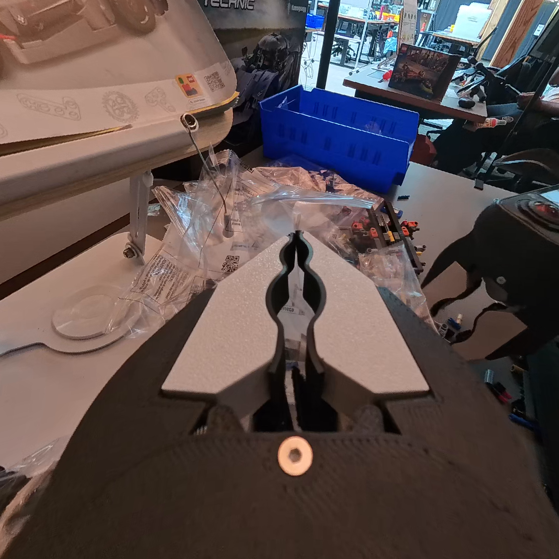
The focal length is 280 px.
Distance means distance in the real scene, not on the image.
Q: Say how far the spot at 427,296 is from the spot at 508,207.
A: ~12.9 cm
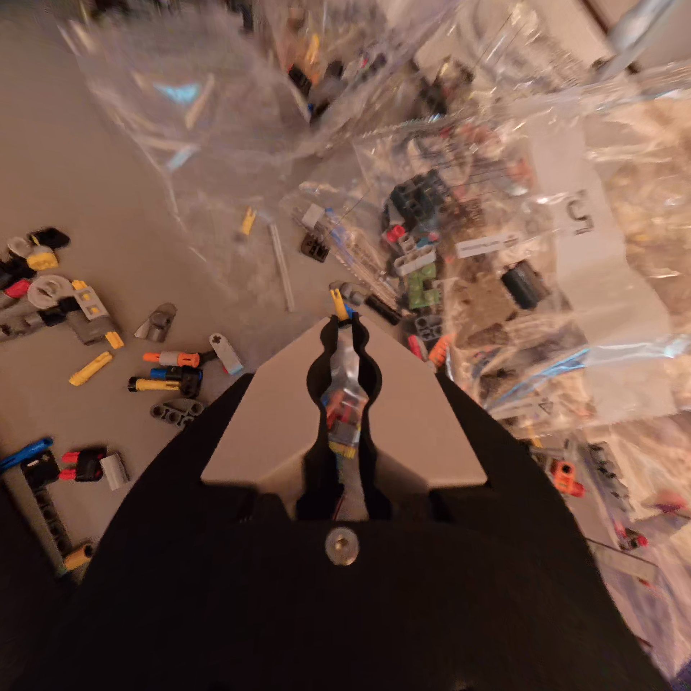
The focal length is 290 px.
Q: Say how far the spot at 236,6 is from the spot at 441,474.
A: ~28.6 cm
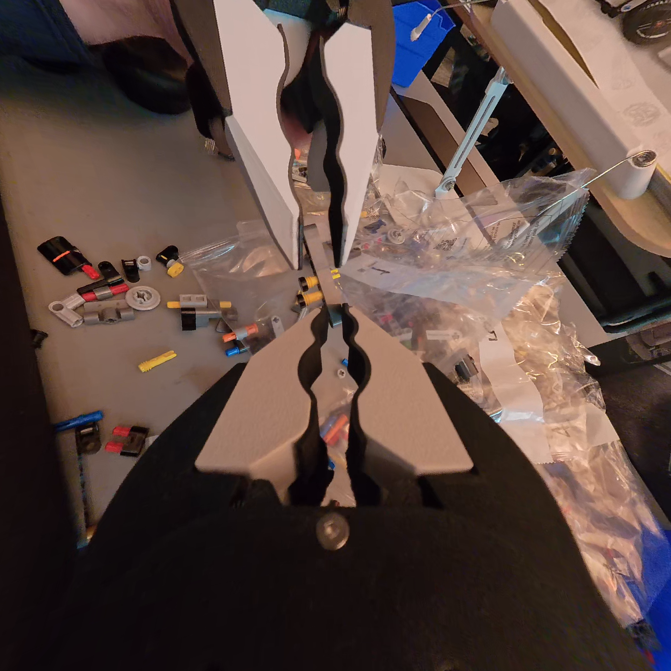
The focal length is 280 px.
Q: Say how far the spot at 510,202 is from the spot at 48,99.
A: ~36.7 cm
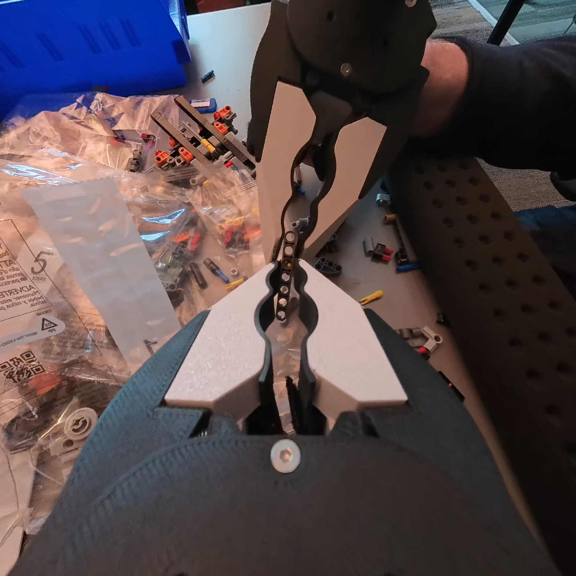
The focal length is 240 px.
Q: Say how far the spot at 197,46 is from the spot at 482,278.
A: ~51.8 cm
